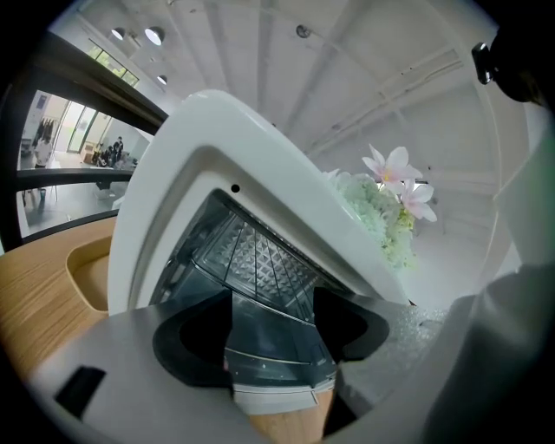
Input: If I'm looking through this camera, how far away is the spot at pixel 396,206? Tell me briefly.
Output: Depth: 10.6 centimetres.
Input: Camera distance of the spot at pixel 226,231? Answer in a sentence.
Output: That's 29.5 centimetres.
Input: How far is the spot at pixel 392,243 from where the picture was taken? Answer in a sentence.
Output: I'd say 12.2 centimetres.
Input: The spot at pixel 377,230 nearer to the lens than the spot at pixel 263,282?
Output: yep
Input: how far away is the spot at pixel 391,247 from the camera in this shot
Answer in a sentence.
Output: It's 12.1 centimetres away.
Input: What's the distance to the spot at pixel 244,264 from the camera position? Tell me briefly.
Output: Around 32.2 centimetres.
